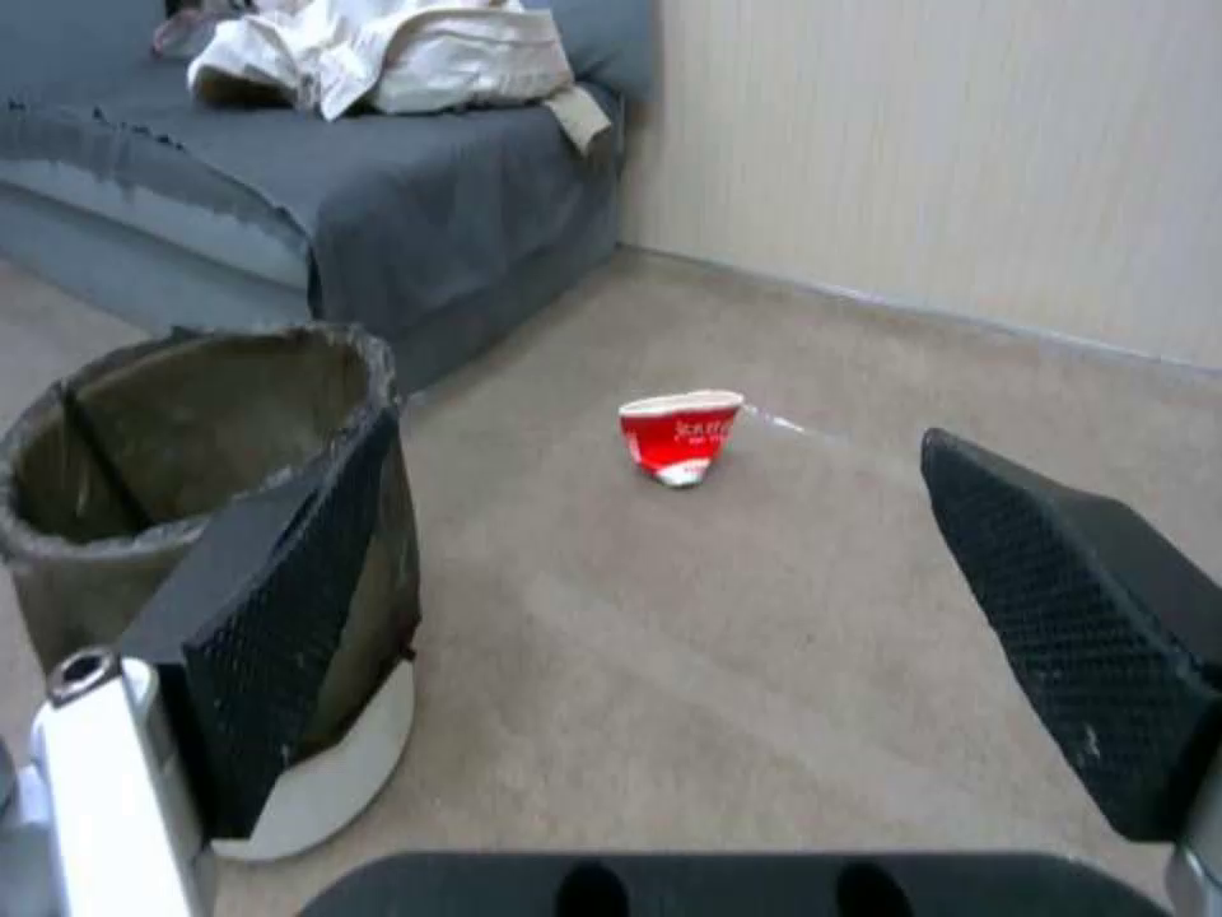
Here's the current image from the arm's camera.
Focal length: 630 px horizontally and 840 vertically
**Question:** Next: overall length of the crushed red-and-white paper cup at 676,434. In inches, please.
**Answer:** 5.5

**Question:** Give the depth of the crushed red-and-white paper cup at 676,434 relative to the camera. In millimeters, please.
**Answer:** 816

